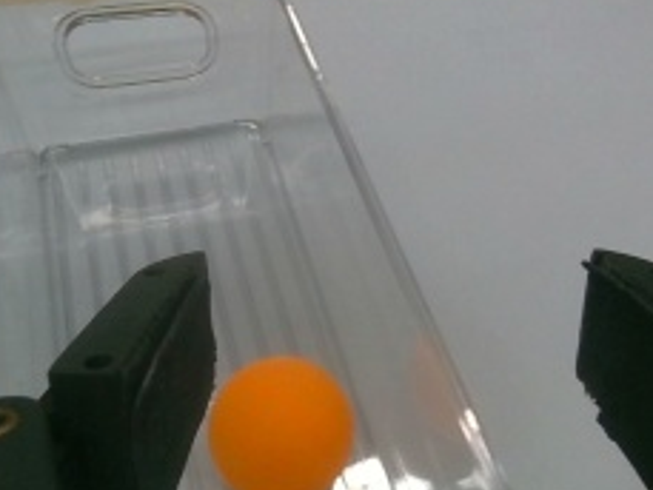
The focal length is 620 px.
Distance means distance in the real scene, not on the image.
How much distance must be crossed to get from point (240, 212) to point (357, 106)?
0.082 meters

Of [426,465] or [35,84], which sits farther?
[35,84]

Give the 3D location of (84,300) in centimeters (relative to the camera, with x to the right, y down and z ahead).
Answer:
(-8.5, 2.0, 21.7)

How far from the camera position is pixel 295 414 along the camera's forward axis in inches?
6.41

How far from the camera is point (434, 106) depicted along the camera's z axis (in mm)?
293

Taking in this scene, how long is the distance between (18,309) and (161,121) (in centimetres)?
10.0

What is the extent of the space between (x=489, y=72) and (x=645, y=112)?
0.080m

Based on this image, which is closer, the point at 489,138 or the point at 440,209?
the point at 440,209

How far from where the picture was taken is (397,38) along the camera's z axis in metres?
0.319

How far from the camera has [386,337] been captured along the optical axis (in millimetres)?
219

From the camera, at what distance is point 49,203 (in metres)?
0.239

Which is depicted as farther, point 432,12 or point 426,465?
point 432,12

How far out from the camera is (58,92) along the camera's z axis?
0.239 m

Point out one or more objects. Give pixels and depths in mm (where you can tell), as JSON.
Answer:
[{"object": "orange ball", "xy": [283, 431], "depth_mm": 161}, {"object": "clear plastic tray", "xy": [4, 200]}]

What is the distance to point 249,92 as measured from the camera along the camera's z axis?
285 millimetres

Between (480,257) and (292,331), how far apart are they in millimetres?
82

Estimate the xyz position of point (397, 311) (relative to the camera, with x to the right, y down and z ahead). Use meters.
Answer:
(0.026, 0.025, 0.226)

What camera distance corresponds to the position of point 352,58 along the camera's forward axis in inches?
12.07
